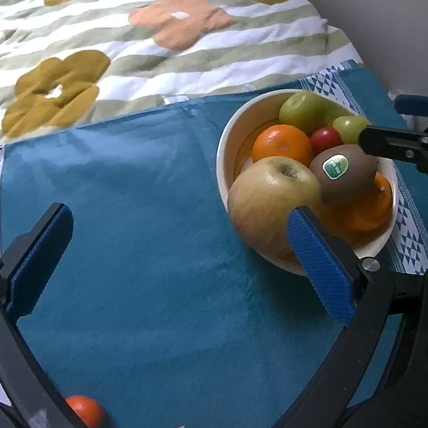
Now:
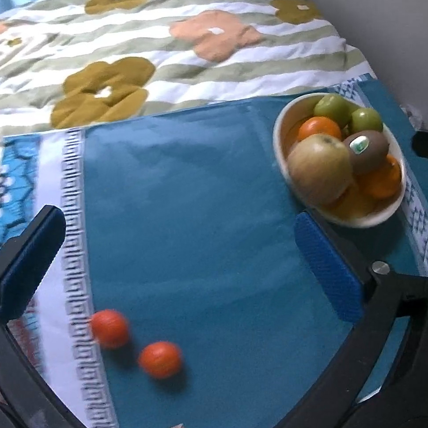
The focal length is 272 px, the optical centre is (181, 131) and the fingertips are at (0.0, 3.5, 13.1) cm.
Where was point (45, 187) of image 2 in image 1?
out of view
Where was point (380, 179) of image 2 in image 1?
[363, 210]
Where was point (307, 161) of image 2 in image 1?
[251, 203]
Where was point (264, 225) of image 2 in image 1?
[203, 270]
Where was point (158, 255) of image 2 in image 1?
[74, 302]
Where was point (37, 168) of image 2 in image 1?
out of view
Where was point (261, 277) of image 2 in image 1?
[198, 334]
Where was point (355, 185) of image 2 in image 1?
[330, 217]
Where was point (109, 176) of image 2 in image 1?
[24, 205]
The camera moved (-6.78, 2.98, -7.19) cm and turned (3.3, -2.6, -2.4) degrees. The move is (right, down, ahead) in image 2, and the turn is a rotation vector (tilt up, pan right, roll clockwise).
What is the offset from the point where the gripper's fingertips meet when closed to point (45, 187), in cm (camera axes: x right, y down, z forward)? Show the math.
In image 1: out of view, so can't triangulate
Depth by eye ≈ 30.2 cm
Right of the camera ≈ -16.8 cm
Down from the camera ≈ 7.0 cm
Offset = (right, down, depth) − fingertips = (-16.8, 7.0, 30.2) − (0.0, 3.5, 13.1) = (-16.8, 3.5, 17.1) cm
Between the fingers? no
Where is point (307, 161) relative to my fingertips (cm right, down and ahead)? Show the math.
In image 1: (251, 203)
Lens distortion: large, but it has little effect on this depth
With the camera's turn undone = (251, 203) rotated by (-3.3, 2.6, 2.4) degrees = (262, 224)
Parallax in y = 224 − 161 = 63 px
Pixels from centre = 224 − 131 = 93 px
Depth = (focal length × move down − pixels from centre × move ahead) ÷ parallax = (272 × 2.98 − 93 × (-7.19)) ÷ 63 = (810.56 − (-668.67)) ÷ 63 = 1479.23 ÷ 63 = 23.5 cm
Right of the camera ≈ 11.8 cm
Down from the camera ≈ 2.9 cm
Offset = (right, down, depth) − fingertips = (11.8, 2.9, 23.5) − (0.0, 3.5, 13.1) = (11.8, -0.6, 10.4) cm
Between the fingers? no
